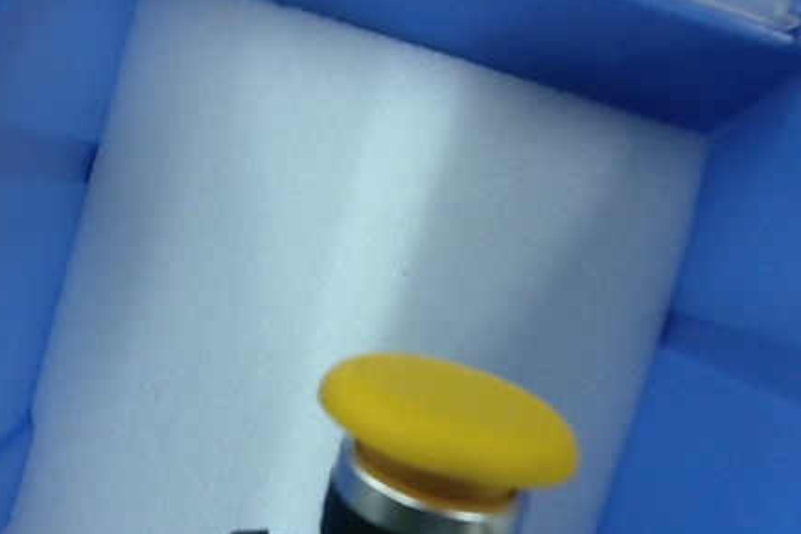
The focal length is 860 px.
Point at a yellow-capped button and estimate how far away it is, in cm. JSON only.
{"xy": [448, 441], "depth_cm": 13.1}
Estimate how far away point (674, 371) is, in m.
0.245
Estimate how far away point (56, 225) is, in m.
0.224
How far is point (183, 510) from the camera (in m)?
0.257
